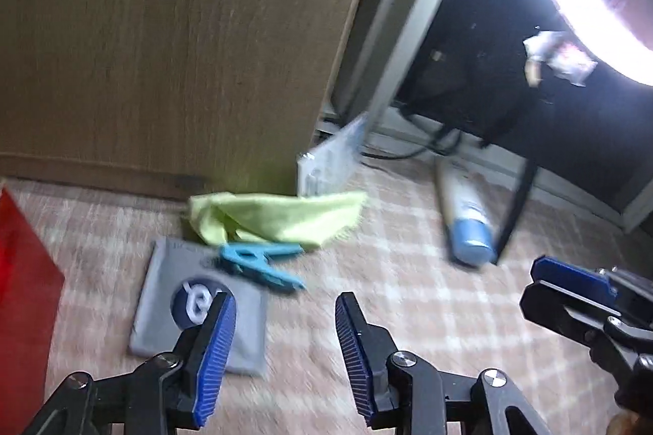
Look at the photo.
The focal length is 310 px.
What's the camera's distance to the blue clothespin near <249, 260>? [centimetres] Close to 20.2 centimetres.
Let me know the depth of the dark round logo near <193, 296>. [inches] I'd say 7.2 inches.
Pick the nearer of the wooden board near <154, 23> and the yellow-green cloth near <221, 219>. The closer one is the wooden board.
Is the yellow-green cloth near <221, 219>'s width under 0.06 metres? yes
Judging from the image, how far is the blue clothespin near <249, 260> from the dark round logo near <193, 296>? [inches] Approximately 1.7 inches.
